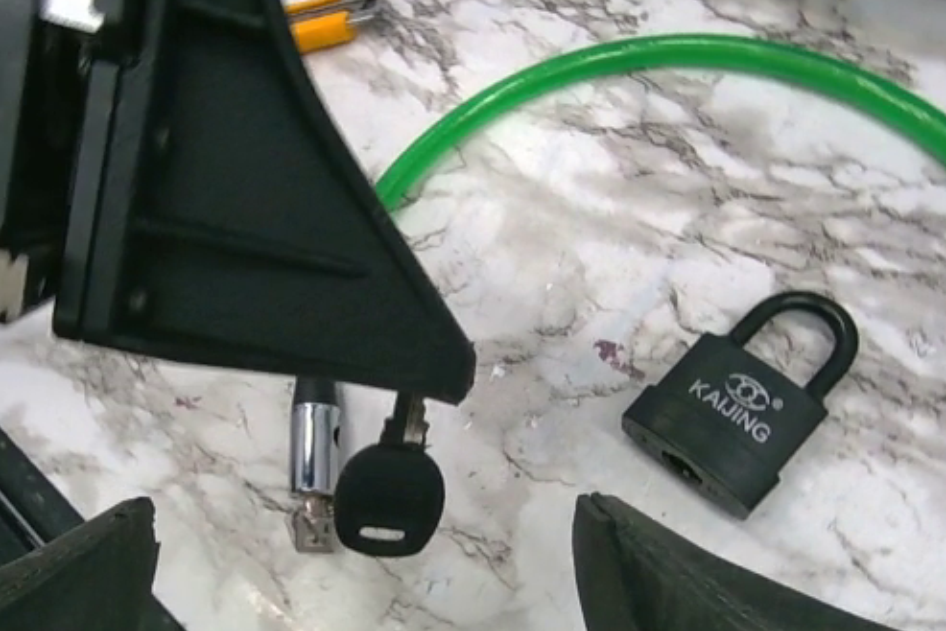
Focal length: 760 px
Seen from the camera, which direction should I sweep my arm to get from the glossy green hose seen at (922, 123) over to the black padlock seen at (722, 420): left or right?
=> left
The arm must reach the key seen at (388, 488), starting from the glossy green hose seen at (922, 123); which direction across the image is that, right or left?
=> left
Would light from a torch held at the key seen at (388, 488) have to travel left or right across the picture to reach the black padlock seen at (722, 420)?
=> right
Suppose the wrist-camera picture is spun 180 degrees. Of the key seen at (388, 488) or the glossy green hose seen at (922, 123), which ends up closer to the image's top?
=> the key
